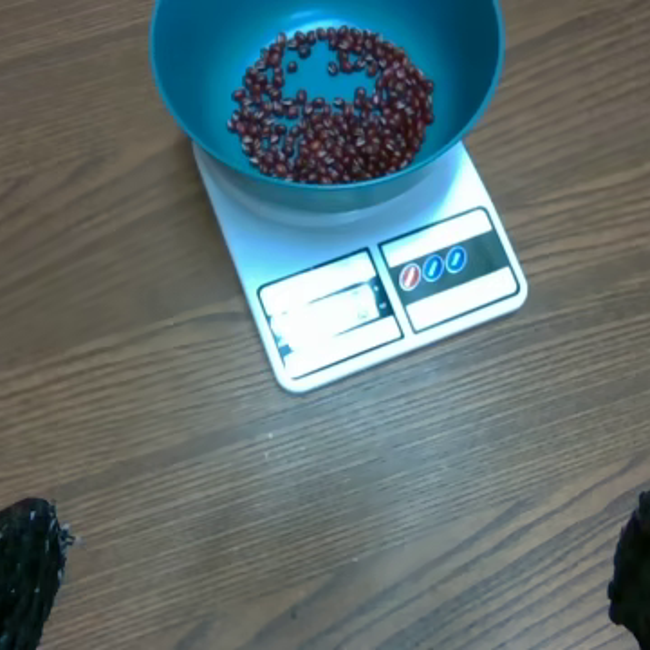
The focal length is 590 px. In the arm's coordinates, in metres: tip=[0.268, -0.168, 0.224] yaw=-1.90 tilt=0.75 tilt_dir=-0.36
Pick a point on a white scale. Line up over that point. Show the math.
White scale: pixel (372, 280)
Going straight down, the gripper lands at: (332, 512)
Error right in the picture: about 0.020 m
Error up in the picture: about 0.124 m
Picture right, in the arm's axes = (cos(yaw), sin(yaw)) = (cos(-1.90), sin(-1.90)) = (-0.323, -0.946)
Picture up, in the arm's axes = (-sin(yaw), cos(yaw)) = (0.946, -0.323)
Move = error right * picture right + error up * picture up = 0.020 * (-0.323, -0.946) + 0.124 * (0.946, -0.323) = (0.111, -0.059) m
Target = tip + move = (0.268, -0.168) + (0.111, -0.059) = (0.379, -0.227) m
Length of the move = sqrt(0.111^2 + (-0.059)^2) = 0.126 m
Already lined up (within 0.02 m)? 0.126 >= 0.02, so no
